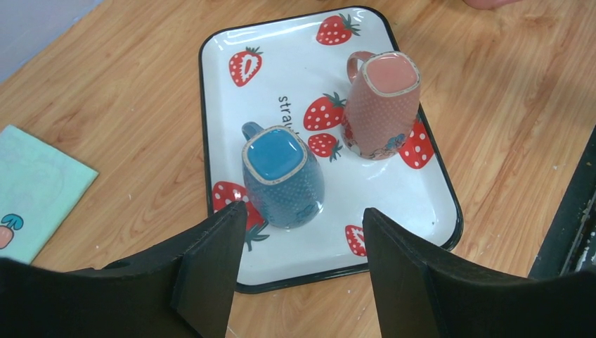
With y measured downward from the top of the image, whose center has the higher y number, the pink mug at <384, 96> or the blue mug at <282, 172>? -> The blue mug.
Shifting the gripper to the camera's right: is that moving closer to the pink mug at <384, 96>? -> Yes.
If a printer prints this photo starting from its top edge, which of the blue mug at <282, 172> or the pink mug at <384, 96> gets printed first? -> The pink mug.
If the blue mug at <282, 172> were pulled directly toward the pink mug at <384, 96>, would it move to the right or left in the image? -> Right.
